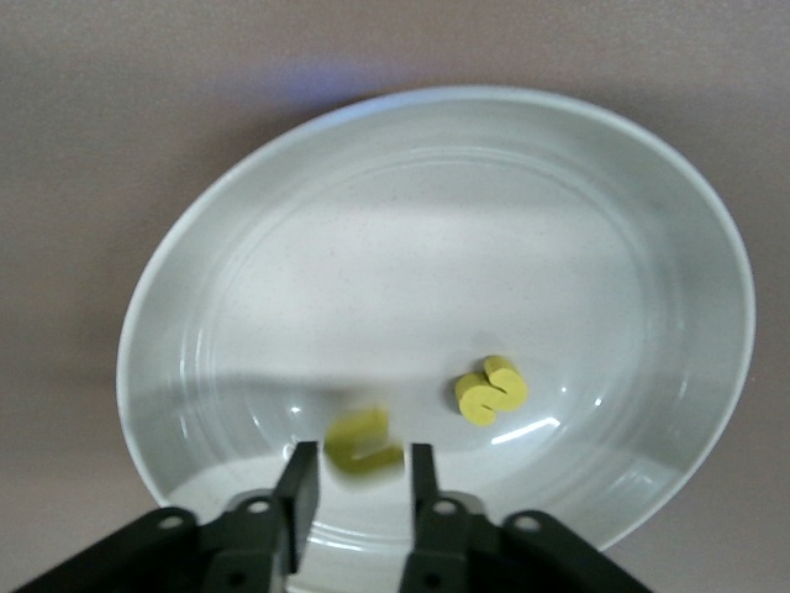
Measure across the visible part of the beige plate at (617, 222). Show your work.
True size: about 18.1 cm
Edge pixels: (136, 288), (753, 334)
Apparent size = sqrt((753 - 136)^2 + (334 - 288)^2) = 619 px
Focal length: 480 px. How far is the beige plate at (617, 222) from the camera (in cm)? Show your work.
Depth = focal length * true size / apparent size = 480 * 18.1 / 619 = 14.0 cm
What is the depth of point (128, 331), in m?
0.13
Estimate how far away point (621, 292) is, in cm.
16.1
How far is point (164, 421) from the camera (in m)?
0.15
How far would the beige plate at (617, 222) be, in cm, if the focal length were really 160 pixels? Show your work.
Depth = focal length * true size / apparent size = 160 * 18.1 / 619 = 4.7 cm
